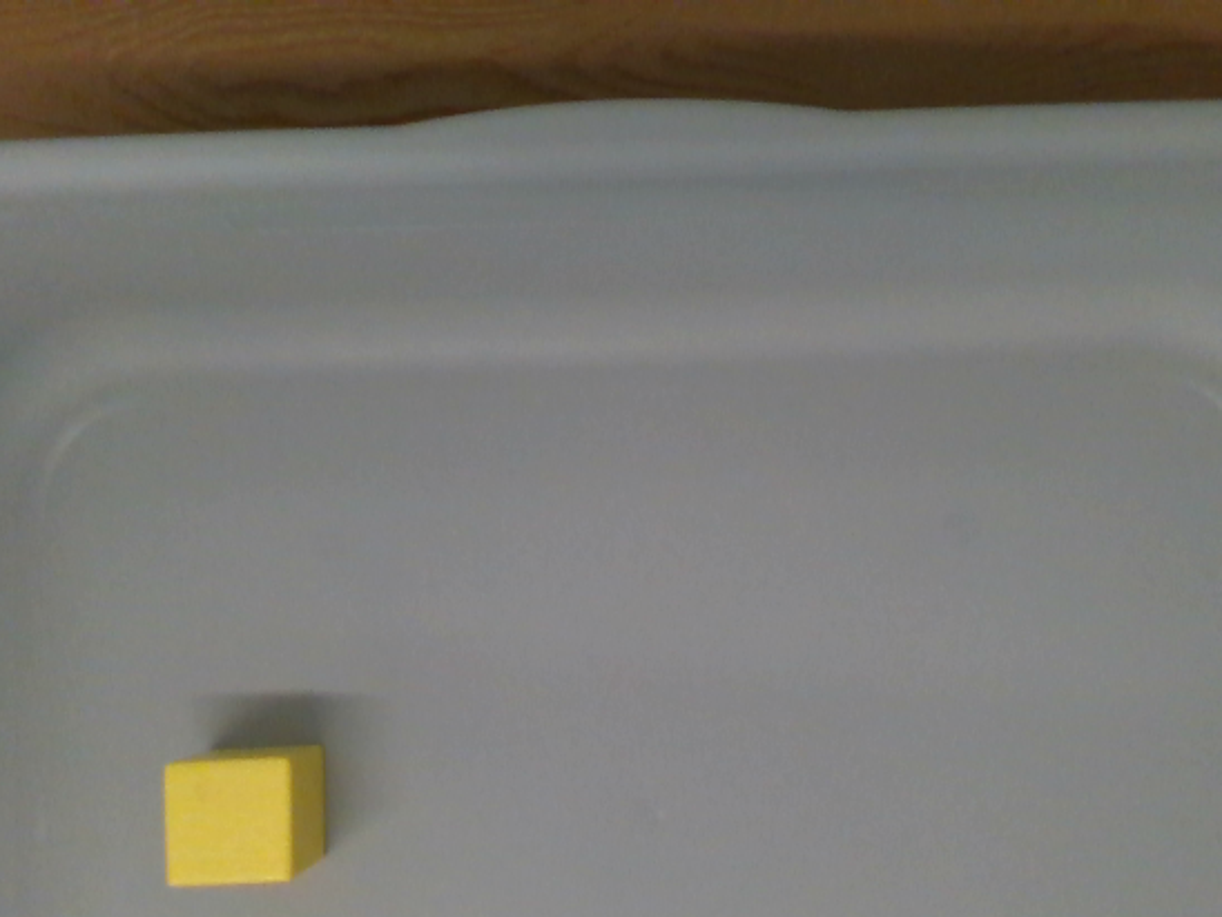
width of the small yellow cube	5.7 centimetres
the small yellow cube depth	47.7 centimetres
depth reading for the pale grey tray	50.6 centimetres
